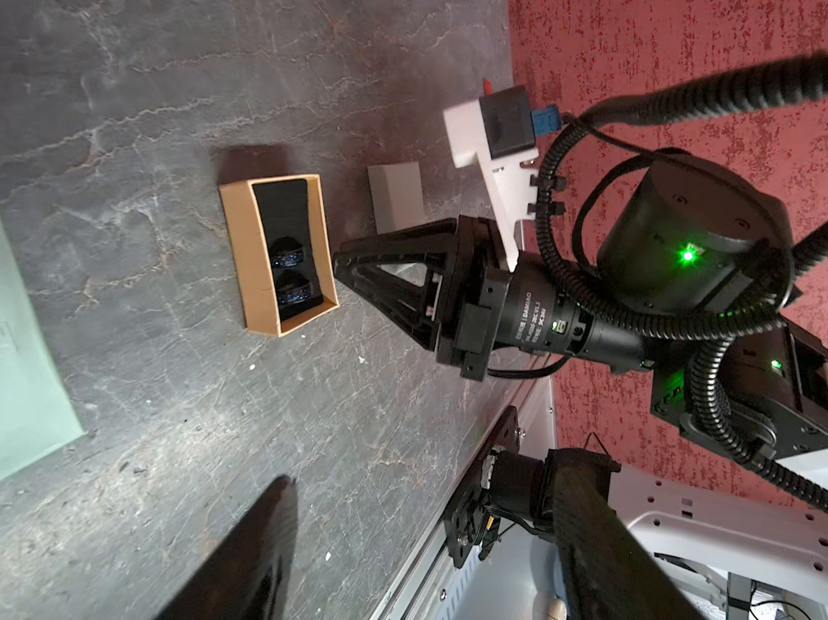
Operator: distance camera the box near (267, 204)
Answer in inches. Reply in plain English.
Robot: In this image, the depth of the box near (267, 204) is roughly 8.8 inches.
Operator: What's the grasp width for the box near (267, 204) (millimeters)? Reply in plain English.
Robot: In reality, the box near (267, 204) is 52 millimeters wide.
